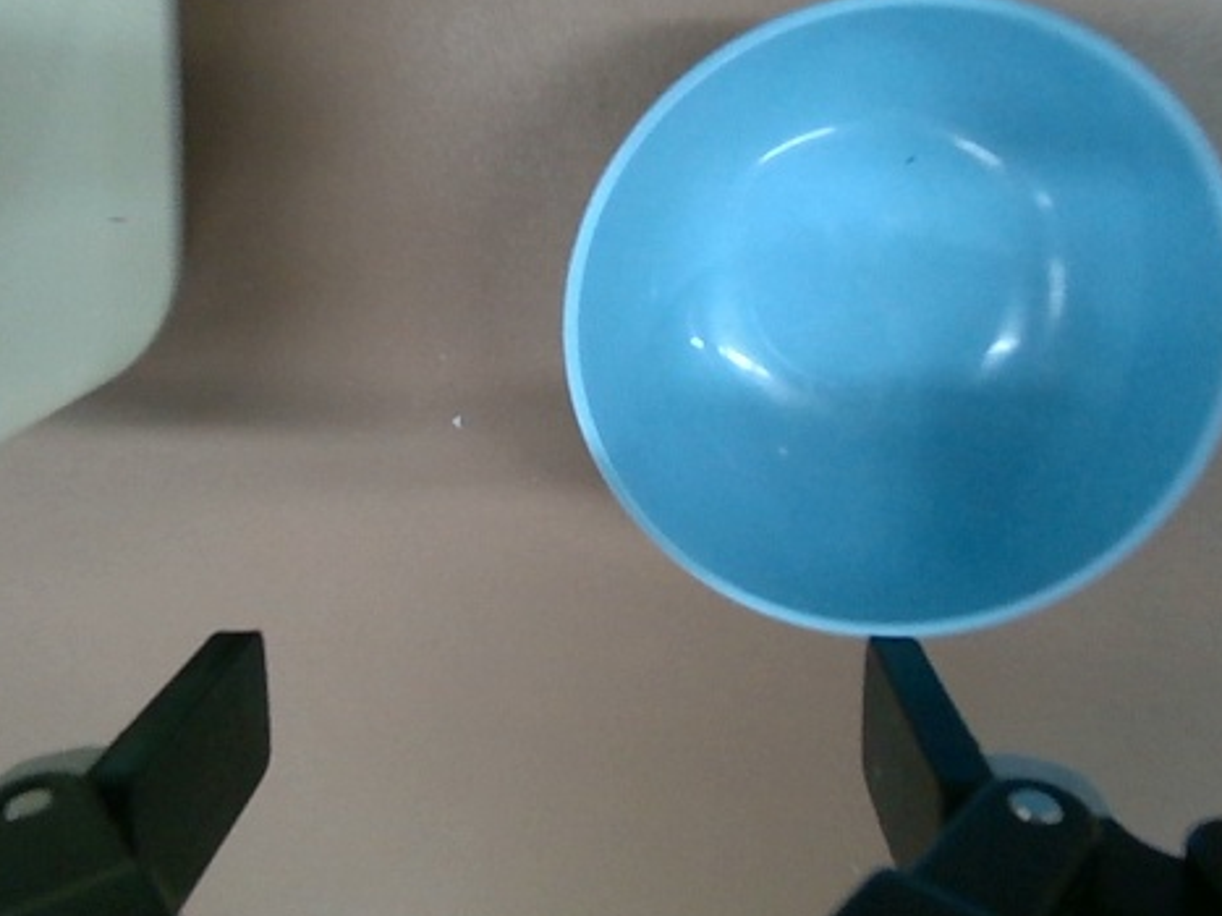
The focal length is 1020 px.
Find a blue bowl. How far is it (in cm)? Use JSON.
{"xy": [909, 320], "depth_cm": 24.2}
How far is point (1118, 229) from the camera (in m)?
0.218
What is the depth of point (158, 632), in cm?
29.2
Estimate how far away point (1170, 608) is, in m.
0.266
